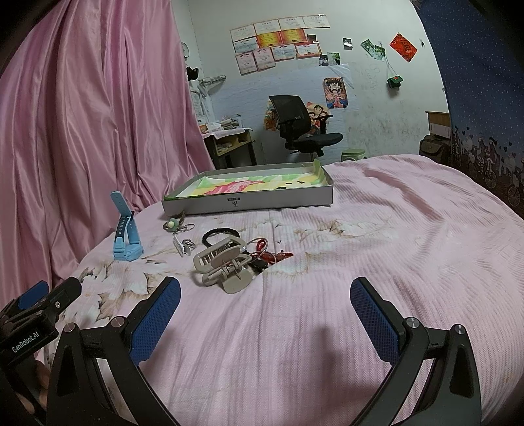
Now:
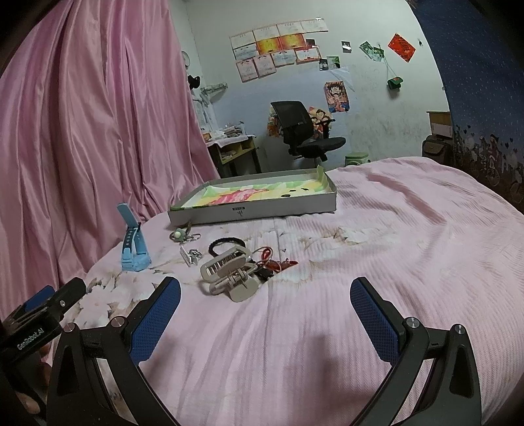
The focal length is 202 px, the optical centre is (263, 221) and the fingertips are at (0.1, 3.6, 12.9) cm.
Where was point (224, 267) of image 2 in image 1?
[218, 257]
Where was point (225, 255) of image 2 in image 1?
[219, 246]
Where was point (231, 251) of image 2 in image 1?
[225, 242]
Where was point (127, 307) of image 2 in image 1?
[119, 298]
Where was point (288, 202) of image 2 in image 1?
[283, 194]
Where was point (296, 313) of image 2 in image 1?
[291, 306]
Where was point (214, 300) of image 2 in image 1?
[207, 291]
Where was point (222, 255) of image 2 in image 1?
[215, 245]
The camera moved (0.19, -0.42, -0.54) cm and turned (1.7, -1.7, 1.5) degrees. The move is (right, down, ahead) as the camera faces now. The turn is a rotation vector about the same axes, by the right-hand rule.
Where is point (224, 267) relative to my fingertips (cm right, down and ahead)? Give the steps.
In image 1: (218, 257)
Lens distortion: small
With the camera's turn undone = (218, 257) rotated by (-1.7, 1.7, -1.5) degrees = (225, 264)
Parallax in y = 264 − 267 = -3 px, too small to triangulate
Estimated depth ≈ 20.7 cm
Right of the camera ≈ -4.2 cm
Down from the camera ≈ 4.9 cm
Offset = (right, down, depth) − fingertips = (-4.2, 4.9, 20.7) − (0.1, 3.6, 12.9) = (-4.3, 1.3, 7.8) cm
Would the fingertips close on that exact spot? no
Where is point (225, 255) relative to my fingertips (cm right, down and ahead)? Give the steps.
In image 1: (219, 246)
Lens distortion: small
With the camera's turn undone = (219, 246) rotated by (-1.7, 1.7, -1.5) degrees = (226, 253)
Parallax in y = 253 − 255 = -2 px, too small to triangulate
Estimated depth ≈ 23.3 cm
Right of the camera ≈ -4.5 cm
Down from the camera ≈ 4.1 cm
Offset = (right, down, depth) − fingertips = (-4.5, 4.1, 23.3) − (0.1, 3.6, 12.9) = (-4.6, 0.5, 10.4) cm
Would the fingertips close on that exact spot? no
